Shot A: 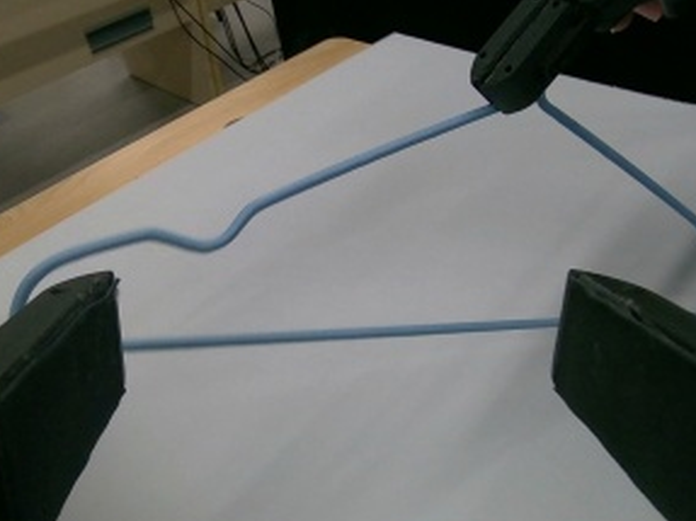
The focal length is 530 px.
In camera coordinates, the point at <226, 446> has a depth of 11.3 in.
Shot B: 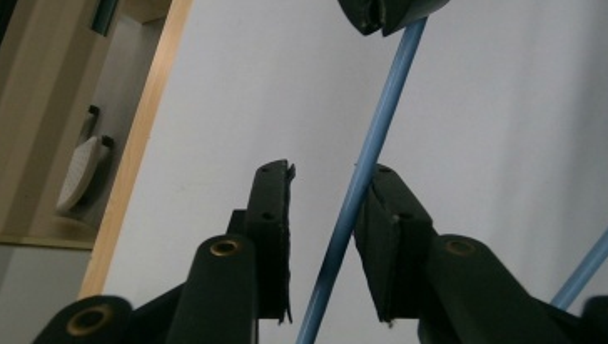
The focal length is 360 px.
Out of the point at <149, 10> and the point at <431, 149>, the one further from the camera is the point at <149, 10>.
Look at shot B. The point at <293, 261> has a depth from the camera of 10.6 in.
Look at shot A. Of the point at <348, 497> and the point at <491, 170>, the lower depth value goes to the point at <348, 497>.
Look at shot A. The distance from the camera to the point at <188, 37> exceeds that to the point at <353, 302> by 49.9 in.
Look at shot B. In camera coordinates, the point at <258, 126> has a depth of 12.8 in.
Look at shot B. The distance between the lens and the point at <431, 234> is 2.9 in.
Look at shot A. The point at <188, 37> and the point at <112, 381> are 69.8 in apart.
